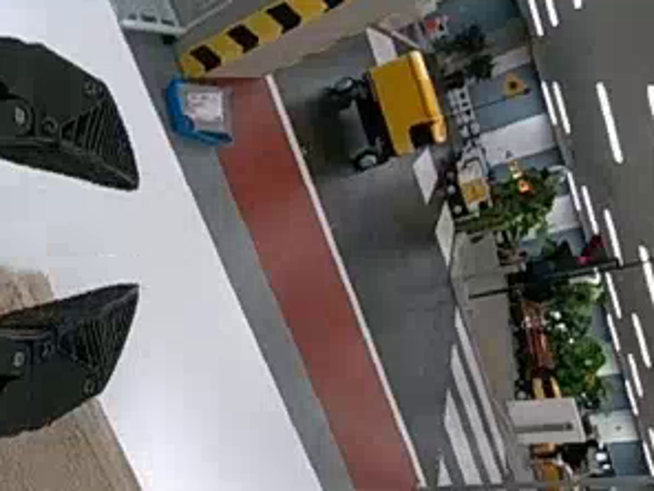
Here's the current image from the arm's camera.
distance from camera to the surface at (x=347, y=350): 2.86 metres.
distance between the surface at (x=332, y=71) and the surface at (x=652, y=14): 3.16 metres.
the surface at (x=252, y=290) depth: 2.10 metres.
